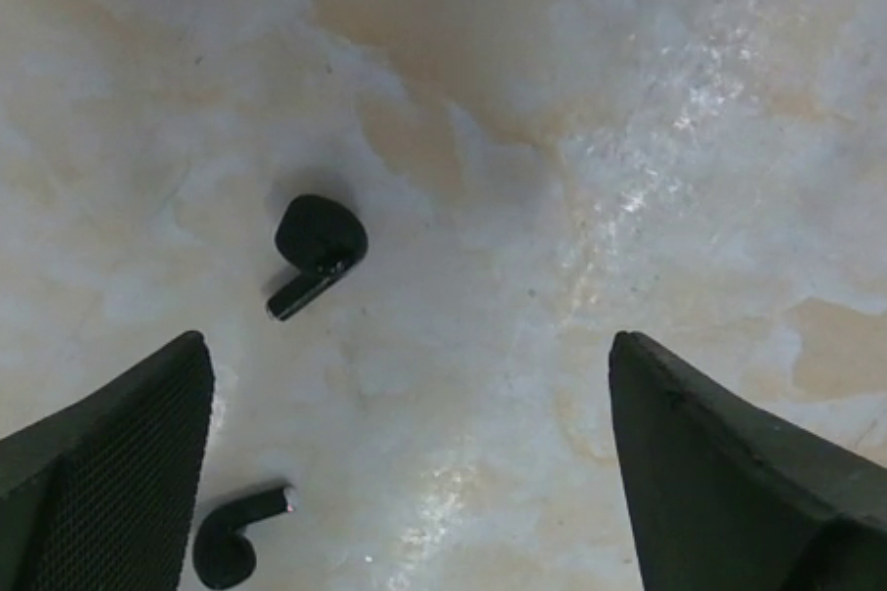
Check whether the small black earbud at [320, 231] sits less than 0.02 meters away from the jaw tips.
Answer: No
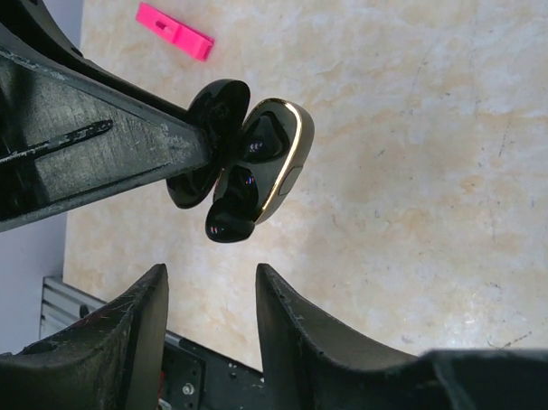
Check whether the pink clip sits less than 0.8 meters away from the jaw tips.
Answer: Yes
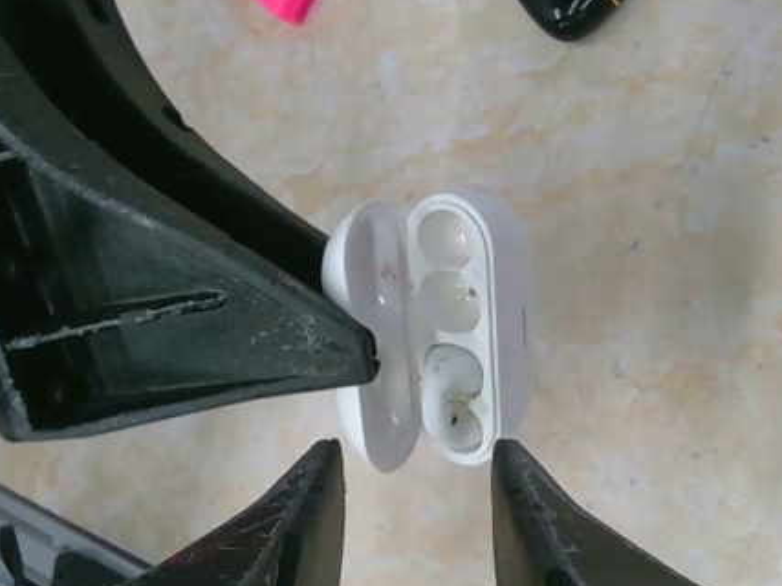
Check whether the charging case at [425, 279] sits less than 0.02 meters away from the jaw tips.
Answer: No
